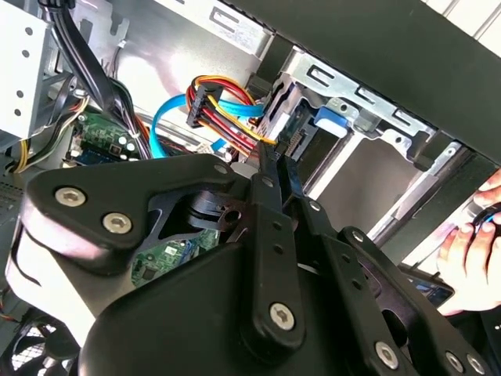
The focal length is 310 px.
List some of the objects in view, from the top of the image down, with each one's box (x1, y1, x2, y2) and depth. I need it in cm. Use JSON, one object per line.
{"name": "black cable bundle", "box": [38, 0, 152, 159], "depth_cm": 19.9}
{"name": "perforated white metal panel", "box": [0, 0, 49, 138], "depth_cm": 13.6}
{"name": "black cable bundle", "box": [45, 74, 74, 128], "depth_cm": 22.9}
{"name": "multicolored wire bundle", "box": [186, 75, 276, 155], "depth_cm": 16.3}
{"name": "multicolored wire bundle", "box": [110, 78, 153, 159], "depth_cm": 24.1}
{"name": "black power connector", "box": [186, 82, 223, 128], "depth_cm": 16.5}
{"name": "blue flat cable", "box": [150, 94, 263, 158], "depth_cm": 19.3}
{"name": "green circuit board", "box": [81, 112, 139, 159], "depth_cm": 31.4}
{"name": "blue flat cable", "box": [211, 139, 226, 152], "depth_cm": 27.8}
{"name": "multicolored wire bundle", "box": [6, 139, 30, 173], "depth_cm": 31.5}
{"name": "green circuit board", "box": [132, 230, 219, 287], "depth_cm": 40.6}
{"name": "black cooling fan", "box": [0, 309, 80, 376], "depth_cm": 33.4}

